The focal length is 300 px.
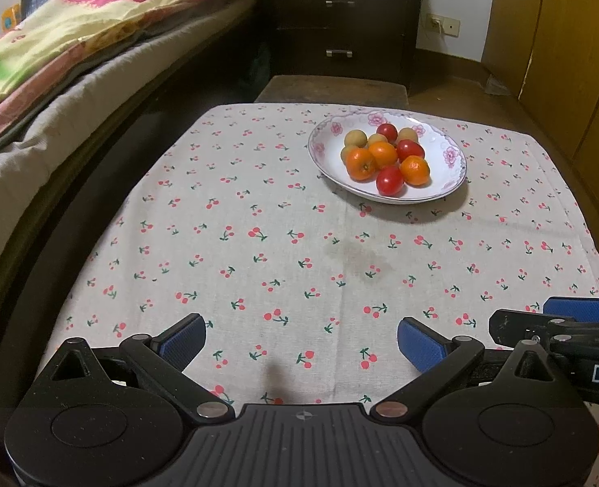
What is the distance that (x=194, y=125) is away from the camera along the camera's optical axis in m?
0.441

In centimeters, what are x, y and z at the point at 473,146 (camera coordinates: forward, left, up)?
(38.2, -25.6, 14.5)

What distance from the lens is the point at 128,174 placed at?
358mm

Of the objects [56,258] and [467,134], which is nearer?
[56,258]

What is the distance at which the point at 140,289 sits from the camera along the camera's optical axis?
252mm

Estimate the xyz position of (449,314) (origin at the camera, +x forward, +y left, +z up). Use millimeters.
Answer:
(231, -127, -59)

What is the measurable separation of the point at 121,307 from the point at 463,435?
0.896 ft

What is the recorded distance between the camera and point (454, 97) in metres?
1.077

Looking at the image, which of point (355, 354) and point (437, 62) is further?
point (437, 62)

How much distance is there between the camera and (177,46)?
1.396 ft

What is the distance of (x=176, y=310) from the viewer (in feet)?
0.790

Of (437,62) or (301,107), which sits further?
(437,62)

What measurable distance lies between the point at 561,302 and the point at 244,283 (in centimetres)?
24.5

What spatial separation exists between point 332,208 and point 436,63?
1391 millimetres

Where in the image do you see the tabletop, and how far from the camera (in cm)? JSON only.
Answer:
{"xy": [264, 260], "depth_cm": 27.4}

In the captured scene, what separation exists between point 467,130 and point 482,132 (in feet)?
0.094

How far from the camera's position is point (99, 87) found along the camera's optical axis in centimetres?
27.5

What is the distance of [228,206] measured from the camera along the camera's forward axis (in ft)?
1.037
